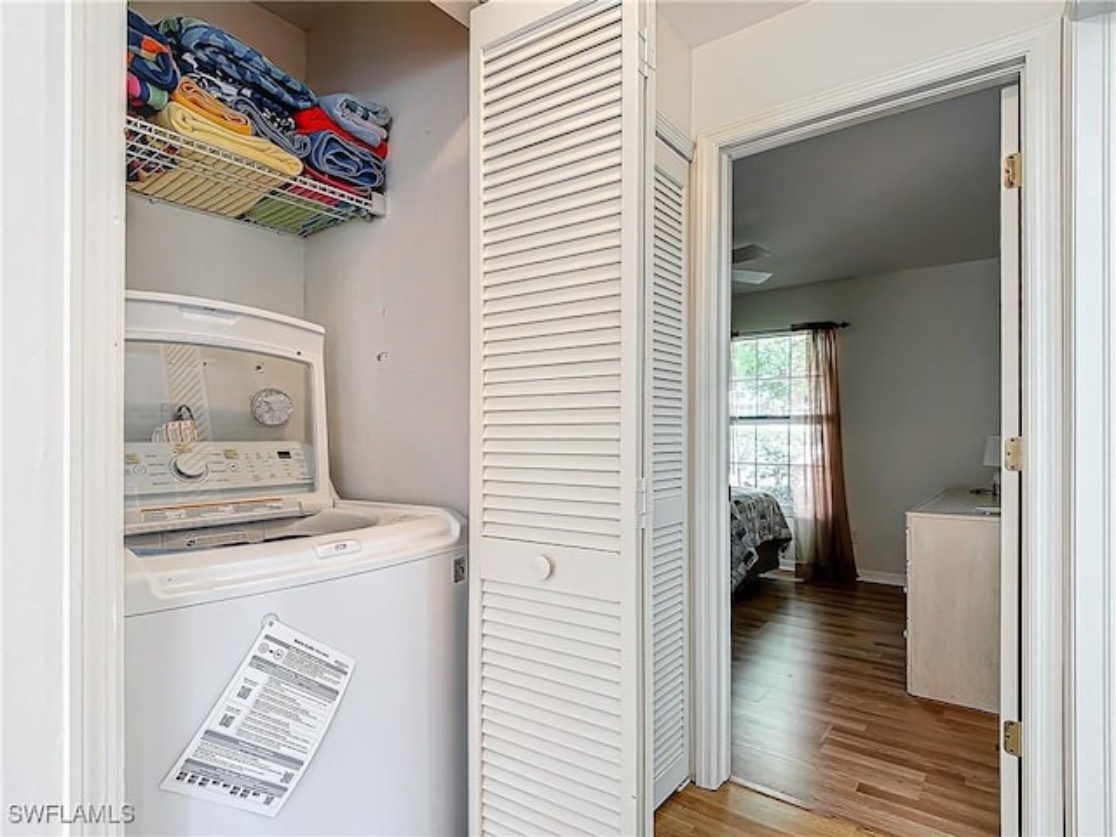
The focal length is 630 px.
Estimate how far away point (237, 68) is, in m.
1.554
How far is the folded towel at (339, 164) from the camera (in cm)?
180.4
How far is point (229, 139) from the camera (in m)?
1.507
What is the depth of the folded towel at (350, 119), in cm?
184.1
